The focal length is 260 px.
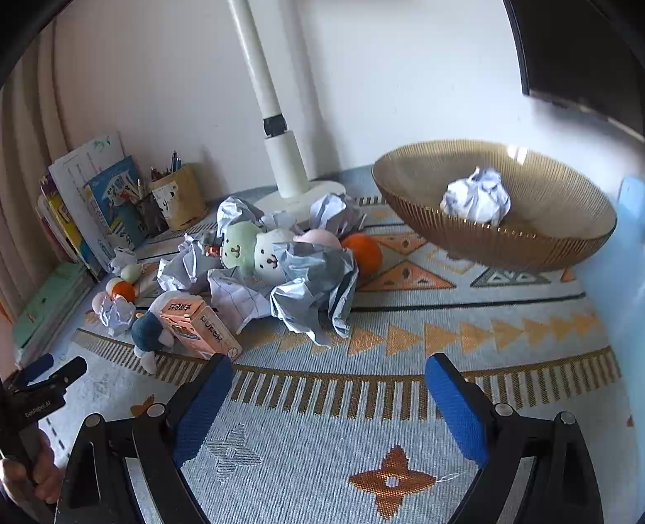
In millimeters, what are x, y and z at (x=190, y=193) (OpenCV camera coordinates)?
(-260, -140, 446)

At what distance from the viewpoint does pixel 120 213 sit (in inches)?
17.86

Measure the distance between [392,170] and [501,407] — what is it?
0.27 metres

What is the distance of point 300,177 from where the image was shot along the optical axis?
0.38m

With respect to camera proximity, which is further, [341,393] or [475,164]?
[475,164]

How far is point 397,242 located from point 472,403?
20.9 cm

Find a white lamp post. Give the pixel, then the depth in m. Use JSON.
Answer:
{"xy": [279, 141], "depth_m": 0.340}

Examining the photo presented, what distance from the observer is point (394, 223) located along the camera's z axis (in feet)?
0.96

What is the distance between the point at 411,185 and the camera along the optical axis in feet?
0.94

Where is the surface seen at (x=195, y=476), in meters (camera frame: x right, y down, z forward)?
(-0.086, 0.138, 0.108)

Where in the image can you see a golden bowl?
(544, 236)

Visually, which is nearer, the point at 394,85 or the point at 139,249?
the point at 394,85

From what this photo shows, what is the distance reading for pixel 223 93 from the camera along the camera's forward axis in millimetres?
370

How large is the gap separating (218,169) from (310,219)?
0.32 meters

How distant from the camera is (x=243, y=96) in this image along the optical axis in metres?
0.37

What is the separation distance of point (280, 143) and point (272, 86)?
0.09m

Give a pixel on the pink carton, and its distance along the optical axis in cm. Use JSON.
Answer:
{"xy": [200, 327], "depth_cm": 15.7}

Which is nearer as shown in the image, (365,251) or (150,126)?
(365,251)

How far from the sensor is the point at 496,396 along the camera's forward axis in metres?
0.11

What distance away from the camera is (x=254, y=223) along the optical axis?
0.23m
